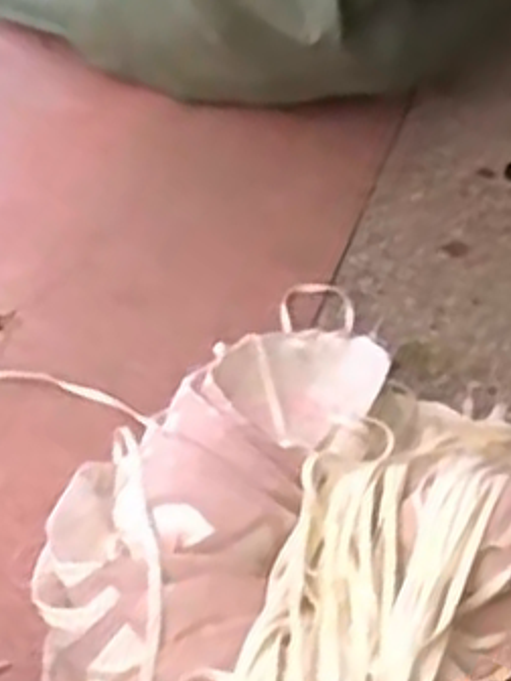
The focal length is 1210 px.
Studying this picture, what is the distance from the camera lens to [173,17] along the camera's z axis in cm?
125.8

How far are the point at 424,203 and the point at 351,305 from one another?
0.198 m

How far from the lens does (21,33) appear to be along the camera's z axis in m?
1.469

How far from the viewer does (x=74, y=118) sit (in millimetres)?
1372

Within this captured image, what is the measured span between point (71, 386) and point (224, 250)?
0.230m

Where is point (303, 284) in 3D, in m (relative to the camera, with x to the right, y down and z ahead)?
(0.049, -0.057, 1.242)

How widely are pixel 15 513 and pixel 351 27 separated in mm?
592

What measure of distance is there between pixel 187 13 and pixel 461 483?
1.943 ft

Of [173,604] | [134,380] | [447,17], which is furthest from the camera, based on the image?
[447,17]

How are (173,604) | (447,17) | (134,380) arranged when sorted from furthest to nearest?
(447,17), (134,380), (173,604)

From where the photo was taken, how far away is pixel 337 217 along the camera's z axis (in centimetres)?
128.8

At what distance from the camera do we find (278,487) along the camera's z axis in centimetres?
93.3

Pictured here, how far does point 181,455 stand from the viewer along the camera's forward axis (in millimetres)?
936

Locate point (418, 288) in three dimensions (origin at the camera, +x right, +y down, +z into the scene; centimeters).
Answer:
(17.1, -5.5, 127.0)

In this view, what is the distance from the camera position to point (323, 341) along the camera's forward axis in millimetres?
1143

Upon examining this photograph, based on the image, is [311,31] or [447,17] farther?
[447,17]

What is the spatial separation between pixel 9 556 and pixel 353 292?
0.433 m

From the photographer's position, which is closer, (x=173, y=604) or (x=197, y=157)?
(x=173, y=604)

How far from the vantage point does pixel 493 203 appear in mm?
1370

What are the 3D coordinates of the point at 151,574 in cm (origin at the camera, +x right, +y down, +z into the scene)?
(-7.3, 16.2, 85.8)

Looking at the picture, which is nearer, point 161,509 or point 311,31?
point 161,509

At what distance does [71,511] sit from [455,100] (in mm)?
733

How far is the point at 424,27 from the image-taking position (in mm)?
1311
